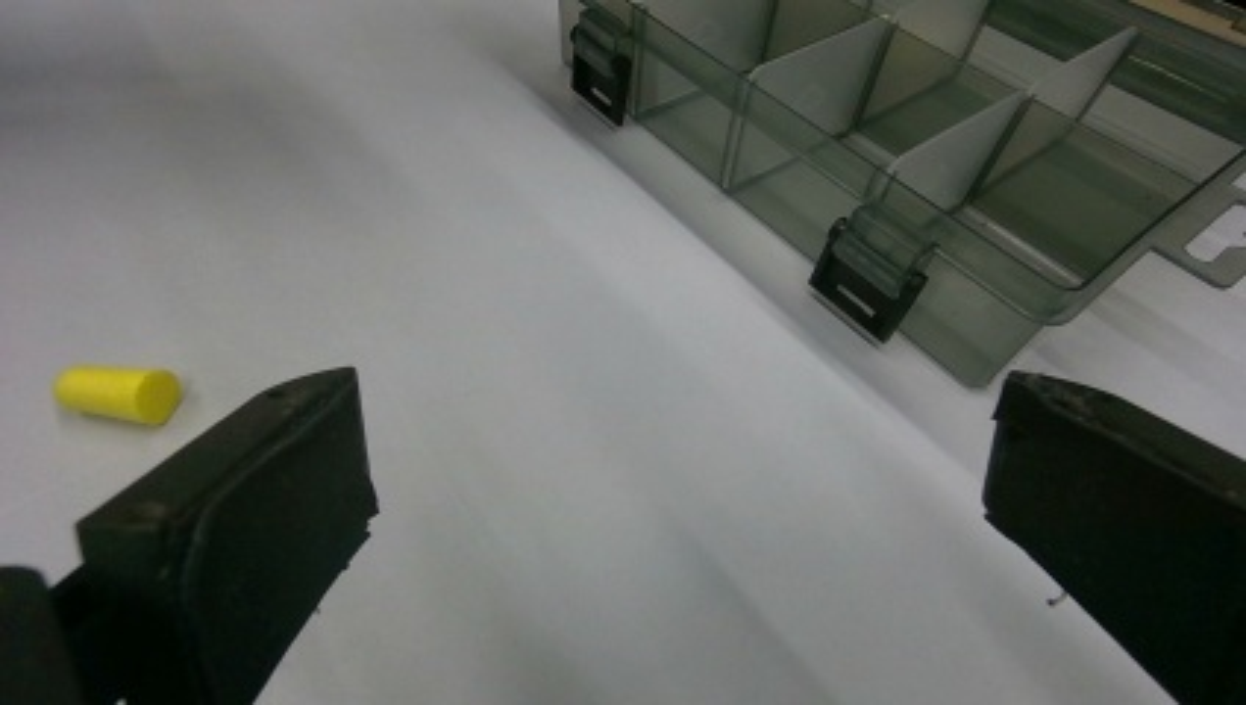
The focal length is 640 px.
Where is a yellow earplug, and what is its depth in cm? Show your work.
Location: (130, 395)
Edge pixels: (115, 419), (119, 369)
Apparent size = sqrt((119 - 115)^2 + (419 - 369)^2) = 50 px
True size: about 1.1 cm
Depth = focal length * true size / apparent size = 640 * 1.1 / 50 = 14.1 cm
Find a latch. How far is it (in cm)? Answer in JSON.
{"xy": [598, 36], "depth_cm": 20.8}
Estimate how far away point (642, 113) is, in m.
0.221
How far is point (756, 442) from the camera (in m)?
0.156
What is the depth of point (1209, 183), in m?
0.159
